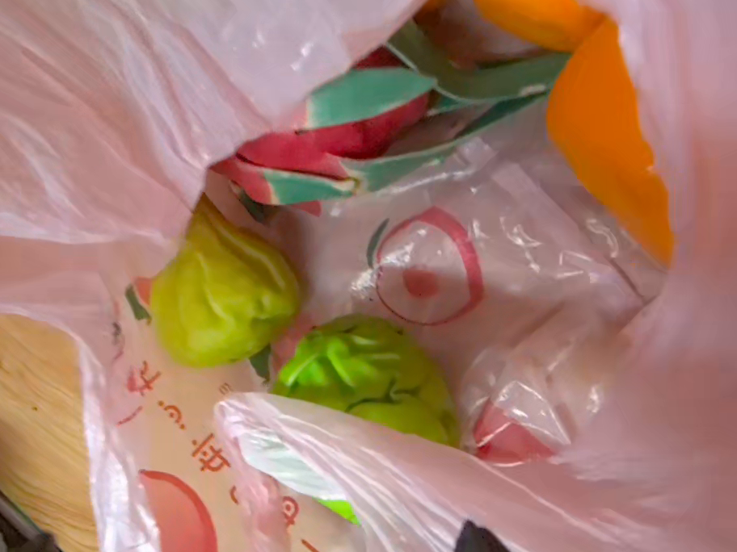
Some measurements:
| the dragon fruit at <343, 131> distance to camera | 20.2 centimetres |
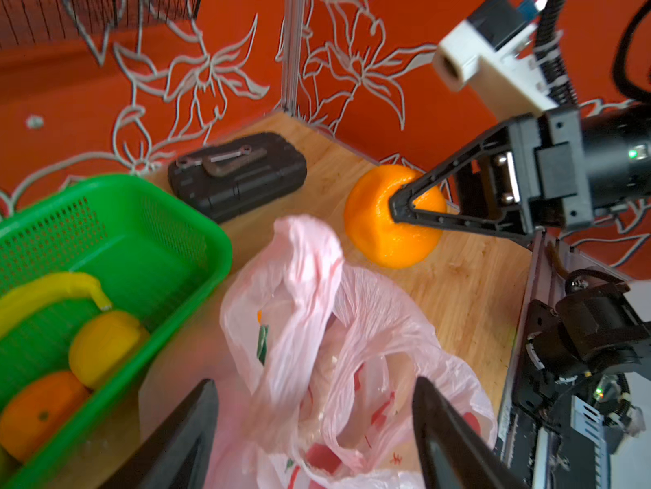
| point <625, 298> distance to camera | 34.5 centimetres |
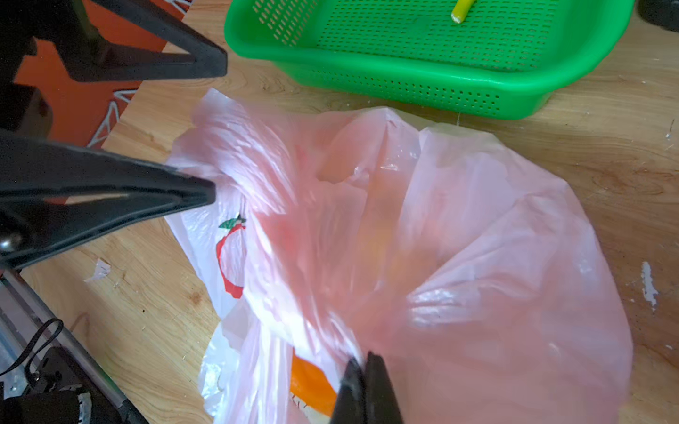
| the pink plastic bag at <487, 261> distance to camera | 12.1 centimetres |
